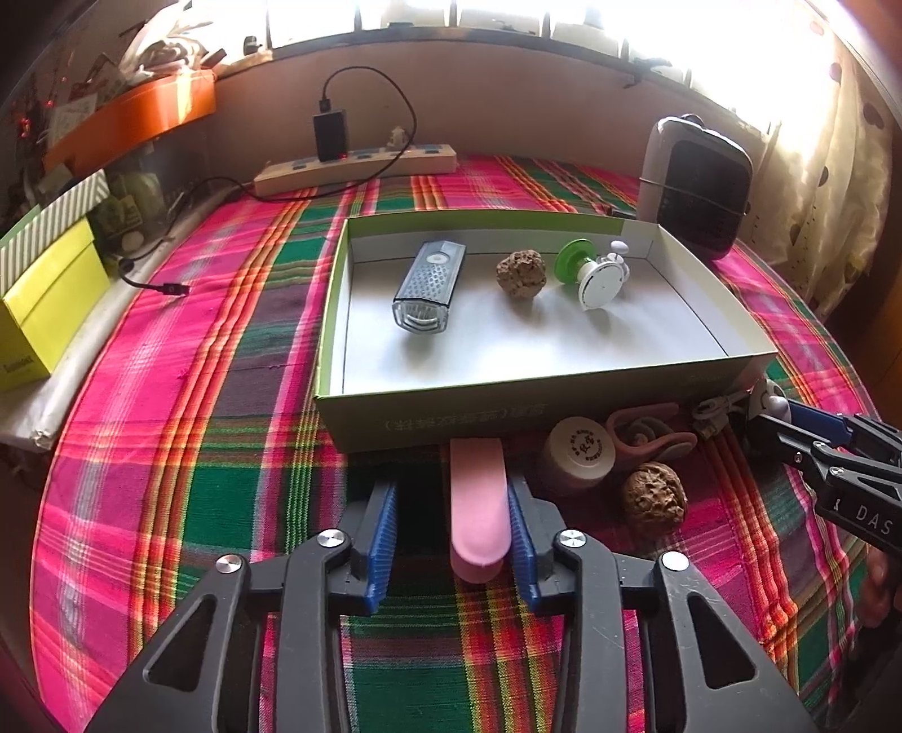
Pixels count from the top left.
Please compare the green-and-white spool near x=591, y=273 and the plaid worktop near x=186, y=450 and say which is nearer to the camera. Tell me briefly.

The plaid worktop is nearer.

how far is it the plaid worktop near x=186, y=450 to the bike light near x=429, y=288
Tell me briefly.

Looks like 0.142 m.

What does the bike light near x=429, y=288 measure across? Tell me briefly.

0.026 m or so.

